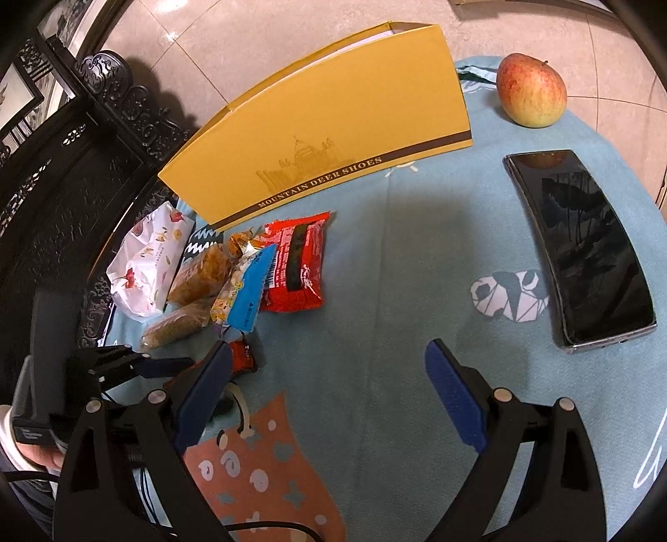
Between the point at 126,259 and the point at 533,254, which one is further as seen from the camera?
the point at 126,259

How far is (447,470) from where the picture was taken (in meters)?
0.086

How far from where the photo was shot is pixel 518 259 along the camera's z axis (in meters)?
0.125

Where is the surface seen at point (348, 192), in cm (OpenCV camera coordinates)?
(1.7, -7.6, 23.6)

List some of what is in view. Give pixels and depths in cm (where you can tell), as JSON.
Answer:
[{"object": "yellow shoe box", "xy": [329, 129], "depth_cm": 19.6}, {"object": "apple", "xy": [532, 90]}, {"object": "black phone", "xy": [584, 246]}]

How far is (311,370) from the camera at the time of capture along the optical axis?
0.156 m

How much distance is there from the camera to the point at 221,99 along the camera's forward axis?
0.412m

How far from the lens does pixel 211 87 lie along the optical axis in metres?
0.385

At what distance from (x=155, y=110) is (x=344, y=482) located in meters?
0.618

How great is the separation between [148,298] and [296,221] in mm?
249

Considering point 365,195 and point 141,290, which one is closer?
point 365,195

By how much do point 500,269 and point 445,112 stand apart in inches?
5.44

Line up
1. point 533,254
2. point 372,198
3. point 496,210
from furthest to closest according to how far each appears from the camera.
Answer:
point 372,198, point 496,210, point 533,254

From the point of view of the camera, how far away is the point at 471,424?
0.204ft

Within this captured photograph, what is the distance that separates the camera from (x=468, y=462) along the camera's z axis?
84mm

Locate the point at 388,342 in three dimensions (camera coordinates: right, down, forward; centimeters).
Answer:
(3.3, 4.1, 14.2)

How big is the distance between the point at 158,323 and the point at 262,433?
188 millimetres

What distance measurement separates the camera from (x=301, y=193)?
262mm
